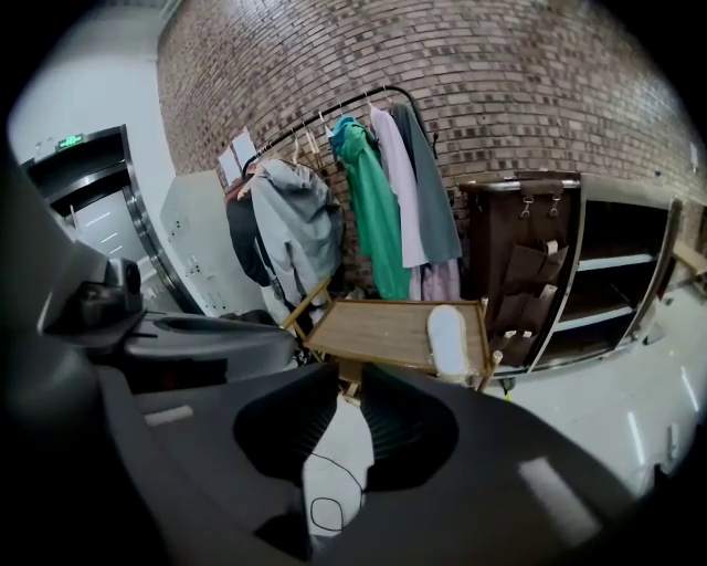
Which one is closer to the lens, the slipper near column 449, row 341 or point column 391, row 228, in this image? the slipper near column 449, row 341
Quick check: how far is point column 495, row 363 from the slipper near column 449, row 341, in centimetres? 14.0 centimetres
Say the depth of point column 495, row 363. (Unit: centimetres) 32.0 centimetres
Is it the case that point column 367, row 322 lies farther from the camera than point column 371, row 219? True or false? true
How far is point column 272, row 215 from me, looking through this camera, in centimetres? 66.1 centimetres
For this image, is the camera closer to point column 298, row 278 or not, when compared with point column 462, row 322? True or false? false
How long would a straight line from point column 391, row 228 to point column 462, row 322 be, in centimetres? 39.1 centimetres
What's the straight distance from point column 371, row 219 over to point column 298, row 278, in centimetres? 45.9 centimetres
